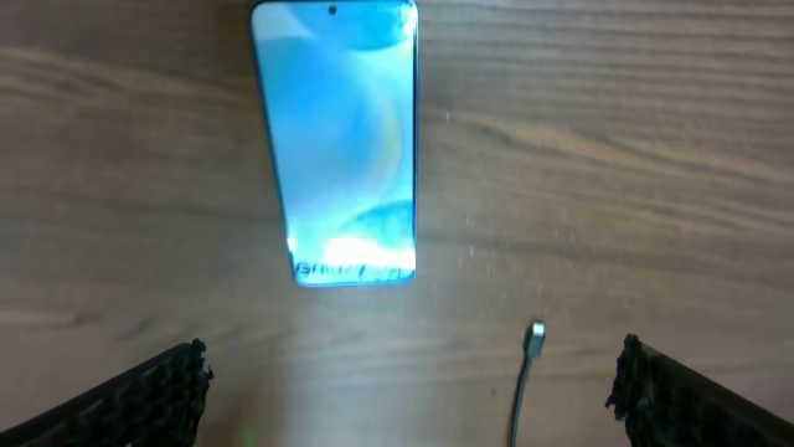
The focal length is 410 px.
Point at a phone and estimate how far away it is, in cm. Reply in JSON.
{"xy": [336, 138], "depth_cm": 20.3}
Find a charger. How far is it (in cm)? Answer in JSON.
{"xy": [524, 378], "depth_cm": 31.7}
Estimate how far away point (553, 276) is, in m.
0.270
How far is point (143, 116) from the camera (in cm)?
19.9
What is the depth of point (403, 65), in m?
0.188
